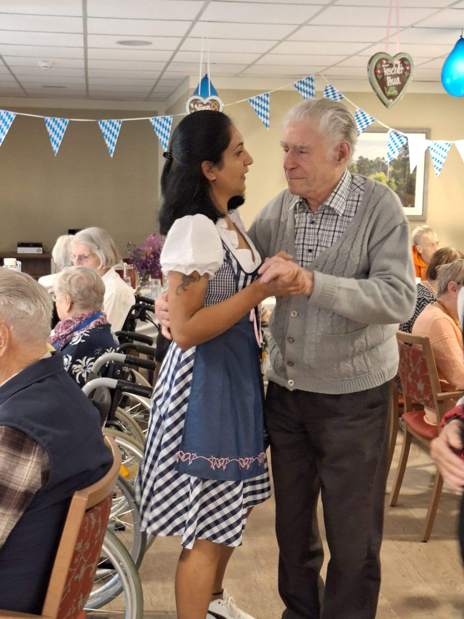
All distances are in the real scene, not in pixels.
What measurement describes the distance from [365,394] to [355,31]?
14.2ft

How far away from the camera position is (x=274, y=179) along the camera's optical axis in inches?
303

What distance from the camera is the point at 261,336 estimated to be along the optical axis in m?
1.96

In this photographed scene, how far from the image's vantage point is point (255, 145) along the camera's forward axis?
24.9 ft

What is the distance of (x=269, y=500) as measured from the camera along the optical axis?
3.55m

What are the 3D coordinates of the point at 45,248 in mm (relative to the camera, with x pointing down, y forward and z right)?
(-875, 10039, -2686)

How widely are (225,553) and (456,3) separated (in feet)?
13.3

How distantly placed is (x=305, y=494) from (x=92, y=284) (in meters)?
1.49

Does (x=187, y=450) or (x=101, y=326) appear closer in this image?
(x=187, y=450)

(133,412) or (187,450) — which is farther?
(133,412)

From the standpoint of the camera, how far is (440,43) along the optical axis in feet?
19.2

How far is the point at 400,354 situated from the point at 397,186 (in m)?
4.99

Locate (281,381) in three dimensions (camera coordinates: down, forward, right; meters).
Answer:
(0.19, 1.87, 0.13)

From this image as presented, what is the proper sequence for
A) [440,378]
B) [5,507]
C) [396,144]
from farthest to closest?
[396,144]
[440,378]
[5,507]

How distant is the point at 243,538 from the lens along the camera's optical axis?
305 cm

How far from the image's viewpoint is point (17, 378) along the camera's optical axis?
4.75 feet

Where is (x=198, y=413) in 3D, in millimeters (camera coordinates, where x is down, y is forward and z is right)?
(259, 1740, -82)

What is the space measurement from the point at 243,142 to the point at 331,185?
0.25 metres

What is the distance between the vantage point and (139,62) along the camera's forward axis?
22.1 ft

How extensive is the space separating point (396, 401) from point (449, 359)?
17.9 inches

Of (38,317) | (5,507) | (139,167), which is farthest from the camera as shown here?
(139,167)

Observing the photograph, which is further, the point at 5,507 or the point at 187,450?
the point at 187,450

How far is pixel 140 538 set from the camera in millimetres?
2299
